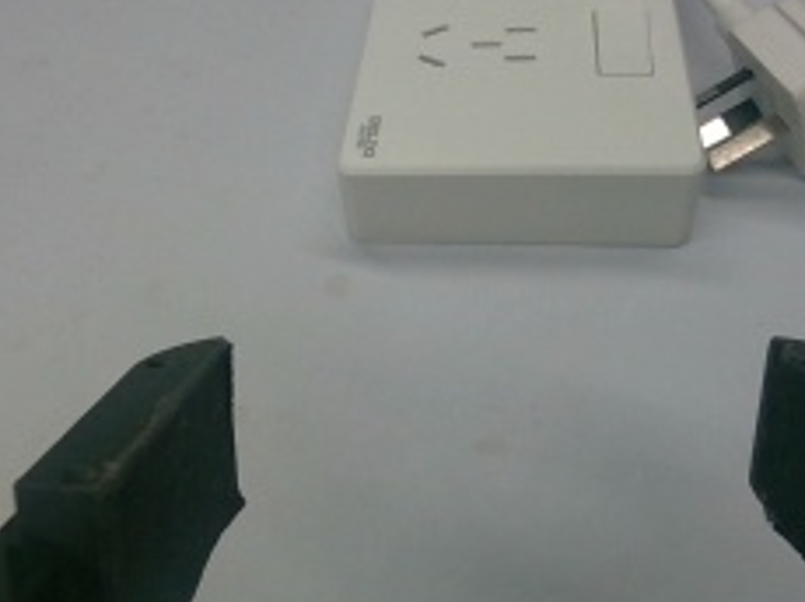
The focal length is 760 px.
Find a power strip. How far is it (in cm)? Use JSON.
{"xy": [523, 138], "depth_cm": 18.1}
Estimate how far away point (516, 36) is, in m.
0.205
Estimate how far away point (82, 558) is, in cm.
6.6
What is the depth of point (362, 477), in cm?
15.9
